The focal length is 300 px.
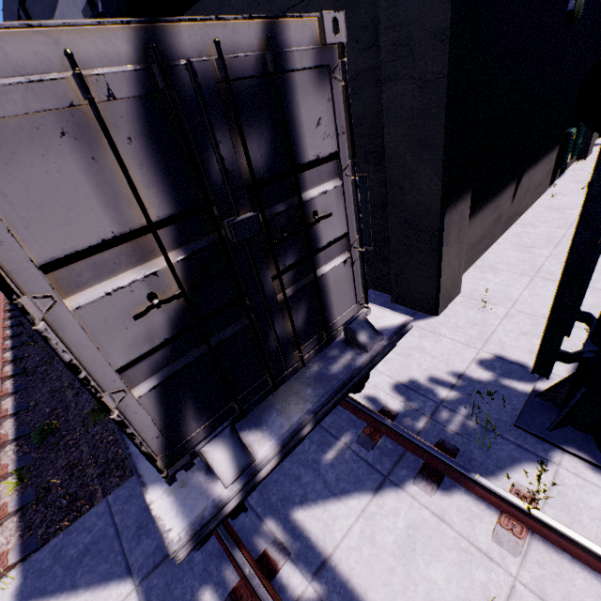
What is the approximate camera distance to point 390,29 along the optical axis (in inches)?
148

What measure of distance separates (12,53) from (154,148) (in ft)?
1.91

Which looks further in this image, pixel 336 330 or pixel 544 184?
pixel 544 184

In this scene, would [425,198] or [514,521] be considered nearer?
[514,521]

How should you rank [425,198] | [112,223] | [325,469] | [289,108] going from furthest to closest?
[425,198], [325,469], [289,108], [112,223]

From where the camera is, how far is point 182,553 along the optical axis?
77.9 inches

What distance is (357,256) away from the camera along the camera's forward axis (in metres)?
3.12

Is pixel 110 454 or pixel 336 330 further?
pixel 110 454

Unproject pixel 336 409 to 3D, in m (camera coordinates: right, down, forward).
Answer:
(0.51, 1.55, 4.26)

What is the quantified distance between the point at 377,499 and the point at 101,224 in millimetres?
3563

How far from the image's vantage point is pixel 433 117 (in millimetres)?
3893

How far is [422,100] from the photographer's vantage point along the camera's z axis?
3883 mm

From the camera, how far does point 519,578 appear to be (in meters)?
2.54

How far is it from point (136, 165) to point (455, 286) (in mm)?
5573

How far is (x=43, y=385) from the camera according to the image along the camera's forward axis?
625 cm

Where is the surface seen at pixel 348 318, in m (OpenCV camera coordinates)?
(0.54, 0.20, 3.34)

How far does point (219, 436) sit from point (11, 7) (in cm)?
2400

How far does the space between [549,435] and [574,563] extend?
3.93 ft

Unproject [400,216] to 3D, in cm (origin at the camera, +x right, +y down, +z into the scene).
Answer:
(165, -139, 496)

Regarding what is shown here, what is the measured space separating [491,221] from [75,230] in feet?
24.8

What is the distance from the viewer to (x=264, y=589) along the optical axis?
2652 mm

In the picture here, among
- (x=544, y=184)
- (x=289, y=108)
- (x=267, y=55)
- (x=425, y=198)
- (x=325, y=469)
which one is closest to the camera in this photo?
(x=267, y=55)

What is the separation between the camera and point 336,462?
365 cm
